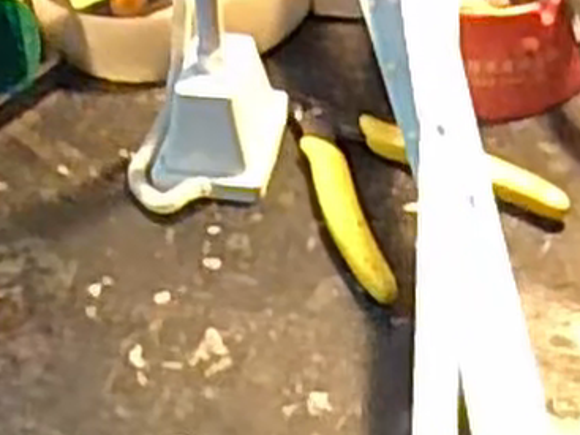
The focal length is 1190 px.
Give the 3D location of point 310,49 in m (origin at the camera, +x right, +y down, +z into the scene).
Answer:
(0.009, -0.077, 0.544)

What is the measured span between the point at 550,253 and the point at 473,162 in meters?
0.07

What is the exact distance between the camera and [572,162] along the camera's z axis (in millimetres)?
469

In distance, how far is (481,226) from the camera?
0.37 m

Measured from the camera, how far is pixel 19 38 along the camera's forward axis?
42.8 cm

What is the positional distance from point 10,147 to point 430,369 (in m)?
0.25

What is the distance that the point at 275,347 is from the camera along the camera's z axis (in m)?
0.40

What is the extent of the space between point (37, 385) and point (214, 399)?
2.38 inches

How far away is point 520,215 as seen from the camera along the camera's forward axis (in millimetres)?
443

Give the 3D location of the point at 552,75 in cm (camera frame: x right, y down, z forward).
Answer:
(10.7, -5.8, 48.6)

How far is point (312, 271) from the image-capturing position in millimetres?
428

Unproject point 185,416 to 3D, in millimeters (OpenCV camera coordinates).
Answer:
(-33, 64, 382)

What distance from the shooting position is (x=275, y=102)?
1.565 ft

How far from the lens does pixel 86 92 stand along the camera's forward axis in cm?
52.3

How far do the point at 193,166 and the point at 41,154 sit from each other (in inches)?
2.88

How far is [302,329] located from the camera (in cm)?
40.6

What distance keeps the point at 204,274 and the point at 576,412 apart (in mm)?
138
